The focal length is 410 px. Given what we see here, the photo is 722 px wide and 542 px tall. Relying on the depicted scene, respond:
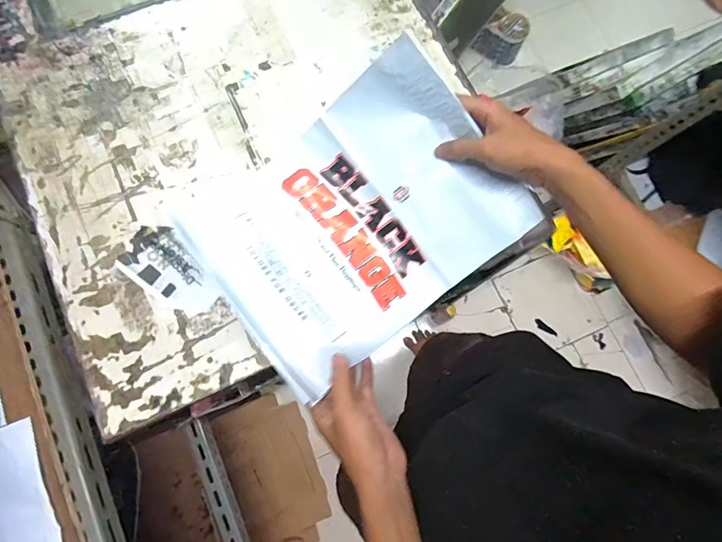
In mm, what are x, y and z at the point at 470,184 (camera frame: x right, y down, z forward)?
(125, -98, 468)

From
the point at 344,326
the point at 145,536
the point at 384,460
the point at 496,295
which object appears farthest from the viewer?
the point at 496,295

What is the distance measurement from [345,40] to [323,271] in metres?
0.46

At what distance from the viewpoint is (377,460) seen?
38.5 cm

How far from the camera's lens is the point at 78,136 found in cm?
66.1

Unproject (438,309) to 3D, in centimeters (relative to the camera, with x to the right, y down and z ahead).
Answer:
(25.8, 12.9, 136.7)

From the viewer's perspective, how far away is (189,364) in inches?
22.95

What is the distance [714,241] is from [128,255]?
1.38 m

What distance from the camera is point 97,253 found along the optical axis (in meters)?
0.62

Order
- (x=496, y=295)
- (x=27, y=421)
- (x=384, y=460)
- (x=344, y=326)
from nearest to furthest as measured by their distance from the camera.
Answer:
(x=384, y=460) → (x=344, y=326) → (x=27, y=421) → (x=496, y=295)

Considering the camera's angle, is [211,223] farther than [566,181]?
Yes

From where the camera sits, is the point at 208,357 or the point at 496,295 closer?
the point at 208,357

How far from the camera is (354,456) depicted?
387 mm

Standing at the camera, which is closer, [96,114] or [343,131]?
[343,131]

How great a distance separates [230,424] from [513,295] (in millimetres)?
1041

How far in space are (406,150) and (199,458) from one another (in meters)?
0.81

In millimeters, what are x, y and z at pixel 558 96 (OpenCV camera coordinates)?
(567, -500, 1171)

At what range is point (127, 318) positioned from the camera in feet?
1.95

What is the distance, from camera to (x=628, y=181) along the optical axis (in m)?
1.11

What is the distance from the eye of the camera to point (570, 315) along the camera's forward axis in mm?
1419

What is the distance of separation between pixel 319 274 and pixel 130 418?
33.7cm

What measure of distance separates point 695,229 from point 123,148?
1359mm

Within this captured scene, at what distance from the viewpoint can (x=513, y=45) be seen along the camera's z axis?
1584mm
